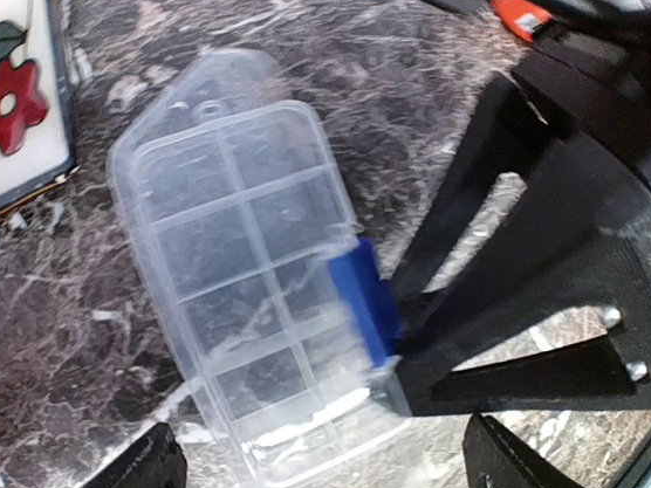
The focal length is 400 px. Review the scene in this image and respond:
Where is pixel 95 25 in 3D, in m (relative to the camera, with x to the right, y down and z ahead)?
(-0.093, -0.088, 0.127)

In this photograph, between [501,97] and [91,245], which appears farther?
[91,245]

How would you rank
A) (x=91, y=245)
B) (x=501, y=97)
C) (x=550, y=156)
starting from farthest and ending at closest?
1. (x=91, y=245)
2. (x=501, y=97)
3. (x=550, y=156)

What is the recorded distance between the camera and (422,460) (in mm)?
158

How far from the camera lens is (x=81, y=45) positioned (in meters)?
0.125

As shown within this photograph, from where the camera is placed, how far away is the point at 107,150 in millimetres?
128

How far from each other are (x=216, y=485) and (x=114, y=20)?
0.189 metres

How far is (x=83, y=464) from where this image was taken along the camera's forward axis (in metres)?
0.118

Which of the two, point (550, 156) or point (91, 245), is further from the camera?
point (91, 245)

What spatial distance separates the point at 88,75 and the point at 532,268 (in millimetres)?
157

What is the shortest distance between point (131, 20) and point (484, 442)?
7.31 inches

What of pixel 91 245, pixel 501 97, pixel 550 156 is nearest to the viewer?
pixel 550 156

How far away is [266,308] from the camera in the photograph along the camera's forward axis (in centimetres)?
13.6

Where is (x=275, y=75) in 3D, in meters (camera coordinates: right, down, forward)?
(-0.019, -0.066, 0.148)

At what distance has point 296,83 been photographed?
15.0 centimetres

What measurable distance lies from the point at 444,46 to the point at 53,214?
184 mm

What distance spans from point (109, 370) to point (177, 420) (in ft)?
0.101

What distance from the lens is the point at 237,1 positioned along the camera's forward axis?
14.4 centimetres

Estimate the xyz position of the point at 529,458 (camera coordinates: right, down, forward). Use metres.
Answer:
(0.043, 0.045, 0.069)

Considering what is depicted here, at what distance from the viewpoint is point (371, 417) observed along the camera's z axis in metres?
0.152

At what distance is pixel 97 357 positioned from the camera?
4.88 inches

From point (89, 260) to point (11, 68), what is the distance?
79mm

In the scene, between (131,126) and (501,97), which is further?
(131,126)
